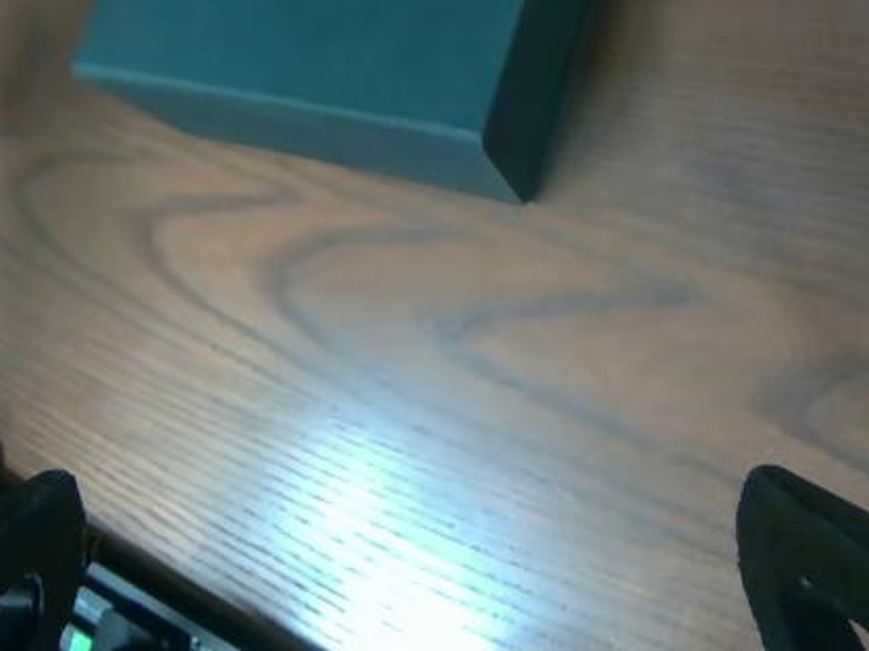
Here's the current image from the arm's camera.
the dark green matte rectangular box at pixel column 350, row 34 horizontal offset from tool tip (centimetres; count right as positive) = -2
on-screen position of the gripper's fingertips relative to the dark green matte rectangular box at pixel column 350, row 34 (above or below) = below
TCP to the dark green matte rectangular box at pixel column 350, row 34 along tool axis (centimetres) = 19
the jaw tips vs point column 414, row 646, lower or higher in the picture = higher
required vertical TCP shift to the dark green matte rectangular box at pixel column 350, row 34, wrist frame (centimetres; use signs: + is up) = +5
